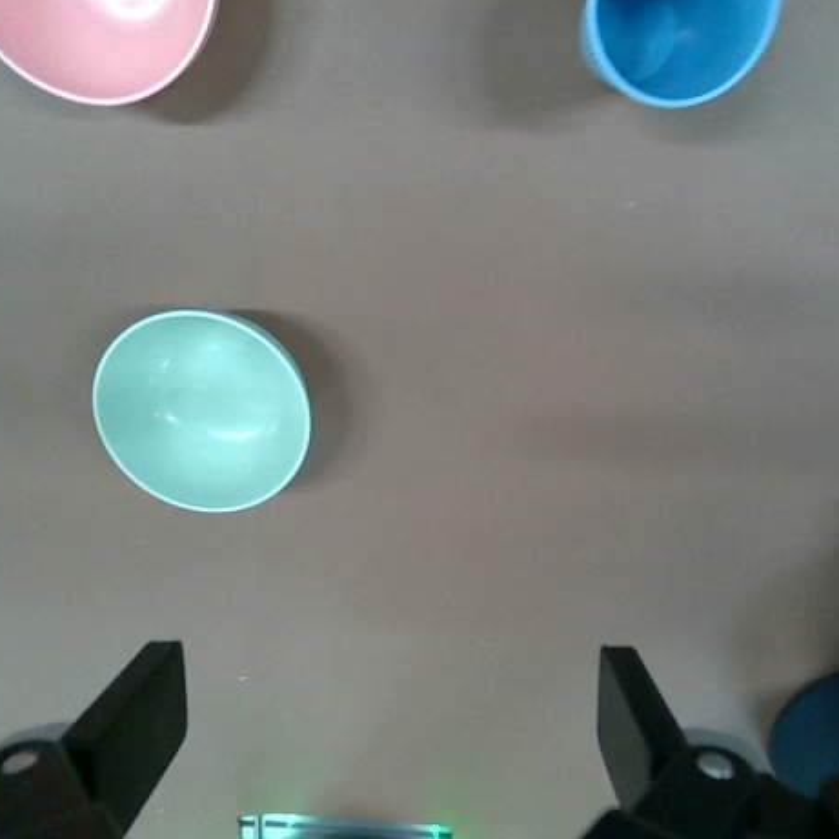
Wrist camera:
**Question:** How far do the fingertips need to slide left or right to match up with the blue bowl at (672, 33)?
**Answer:** It's 14.4 cm right.

**Question:** How far do the fingertips need to slide left or right to match up with the green bowl at (199, 397)?
**Answer:** It's 15.6 cm left.

**Question:** Along the direction of approach, how far does the green bowl at (199, 397) lie ahead of the tips?
**Answer:** About 32.8 cm.

**Question:** remaining gripper advance to the blue bowl at (672, 33)?
**Answer:** 26.7 cm forward.

**Question:** In the gripper's own coordinates, how far up or down is the green bowl at (199, 397) from its approach axis?
**Answer:** I'd say 2.7 cm up.

